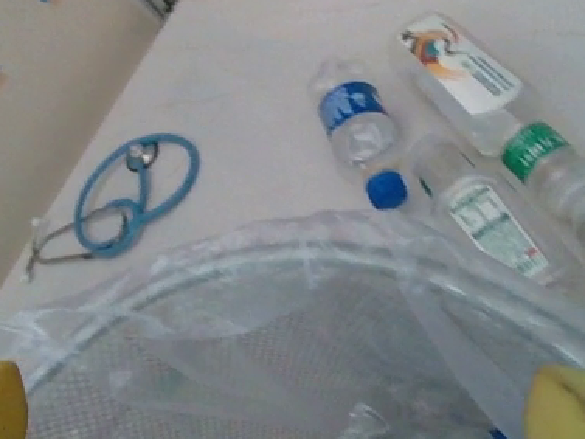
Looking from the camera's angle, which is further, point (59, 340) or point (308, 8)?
point (308, 8)

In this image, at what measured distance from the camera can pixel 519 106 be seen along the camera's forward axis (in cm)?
43.4

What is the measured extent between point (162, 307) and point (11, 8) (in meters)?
0.705

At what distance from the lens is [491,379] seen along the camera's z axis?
0.575 ft

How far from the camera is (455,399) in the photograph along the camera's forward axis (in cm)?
22.3

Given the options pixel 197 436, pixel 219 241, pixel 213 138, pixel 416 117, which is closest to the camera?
pixel 219 241

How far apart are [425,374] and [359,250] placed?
0.247ft

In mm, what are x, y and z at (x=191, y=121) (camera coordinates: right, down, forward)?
(-119, -115, 710)

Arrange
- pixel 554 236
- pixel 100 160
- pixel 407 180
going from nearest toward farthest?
1. pixel 554 236
2. pixel 407 180
3. pixel 100 160

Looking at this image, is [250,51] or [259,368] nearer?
[259,368]

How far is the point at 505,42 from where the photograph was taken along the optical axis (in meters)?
0.535

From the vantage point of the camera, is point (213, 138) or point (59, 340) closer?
point (59, 340)

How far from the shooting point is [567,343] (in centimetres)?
13.4

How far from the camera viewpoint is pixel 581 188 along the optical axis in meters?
0.397

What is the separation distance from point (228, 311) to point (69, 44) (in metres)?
0.743

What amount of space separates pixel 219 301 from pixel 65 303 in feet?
0.185

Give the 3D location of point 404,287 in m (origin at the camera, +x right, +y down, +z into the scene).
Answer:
(0.029, 0.017, 0.160)

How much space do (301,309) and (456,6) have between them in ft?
1.591

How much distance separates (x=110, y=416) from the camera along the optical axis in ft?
0.765

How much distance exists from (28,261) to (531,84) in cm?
59.2

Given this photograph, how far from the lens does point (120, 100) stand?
2.673 feet

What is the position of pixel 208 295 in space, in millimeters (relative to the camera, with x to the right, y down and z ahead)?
(-26, 23, 191)

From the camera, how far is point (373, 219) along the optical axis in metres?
0.164
